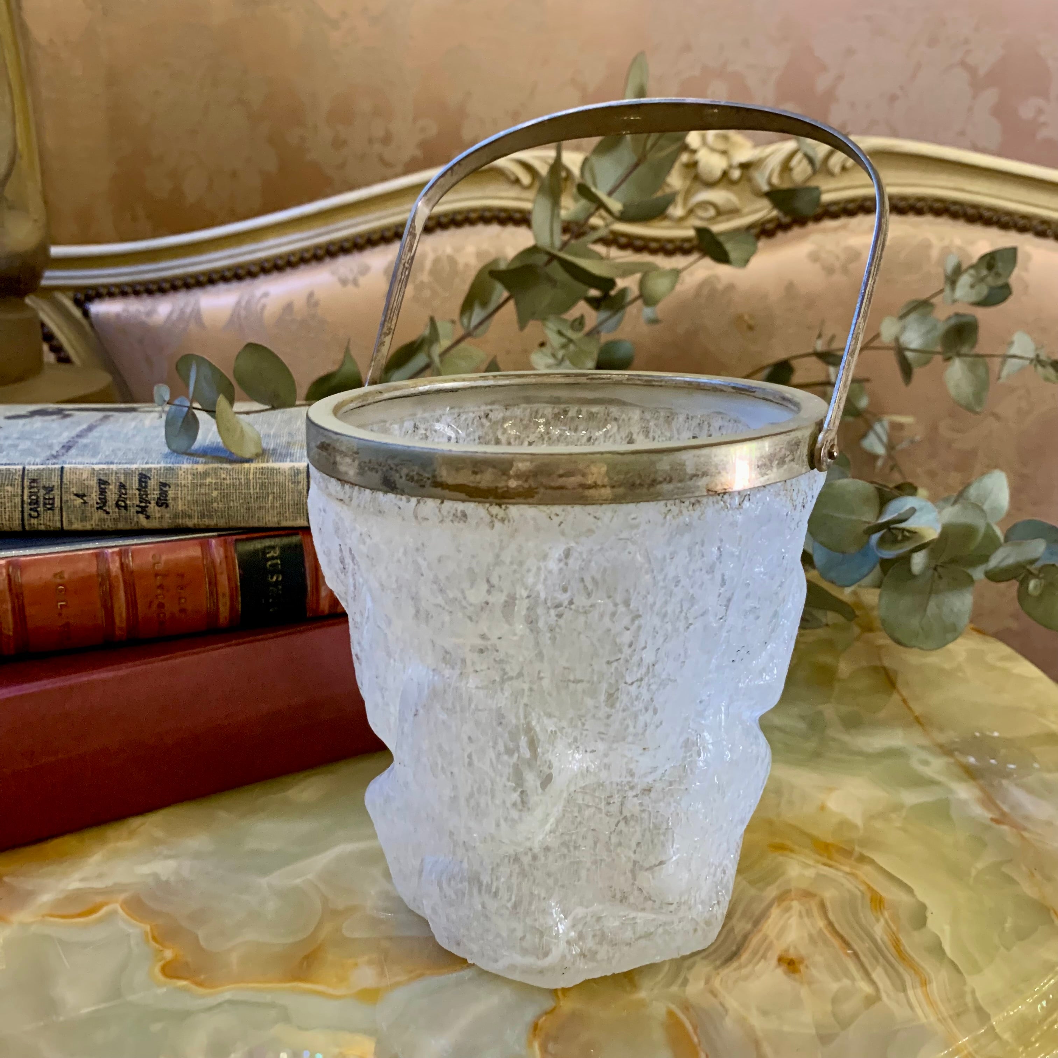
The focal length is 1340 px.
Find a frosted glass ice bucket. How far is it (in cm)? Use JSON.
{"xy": [575, 614], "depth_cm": 29.7}
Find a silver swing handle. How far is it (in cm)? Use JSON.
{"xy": [632, 125], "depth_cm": 35.6}
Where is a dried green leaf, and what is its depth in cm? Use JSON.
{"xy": [549, 205], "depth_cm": 50.6}
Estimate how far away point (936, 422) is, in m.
0.658
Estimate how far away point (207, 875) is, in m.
0.372
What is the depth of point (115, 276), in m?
0.691
